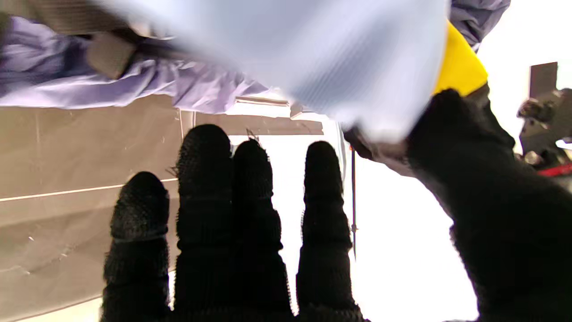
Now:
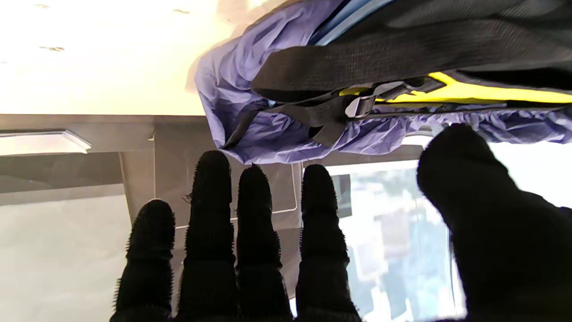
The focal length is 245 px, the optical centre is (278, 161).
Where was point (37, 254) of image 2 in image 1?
out of view
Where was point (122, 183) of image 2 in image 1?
out of view
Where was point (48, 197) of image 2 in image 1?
out of view
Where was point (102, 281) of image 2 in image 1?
out of view
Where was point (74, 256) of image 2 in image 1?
out of view
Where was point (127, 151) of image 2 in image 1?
out of view
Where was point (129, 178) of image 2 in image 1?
out of view
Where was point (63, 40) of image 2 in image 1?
out of view
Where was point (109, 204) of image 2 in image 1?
out of view
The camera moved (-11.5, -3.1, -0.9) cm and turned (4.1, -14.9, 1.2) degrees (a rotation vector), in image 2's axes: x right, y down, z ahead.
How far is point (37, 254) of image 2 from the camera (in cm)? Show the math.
Same point in image 1: out of view, so can't triangulate
Depth ≈ 41.4 cm
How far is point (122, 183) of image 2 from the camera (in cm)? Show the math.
Same point in image 1: out of view, so can't triangulate
Depth ≈ 46.0 cm
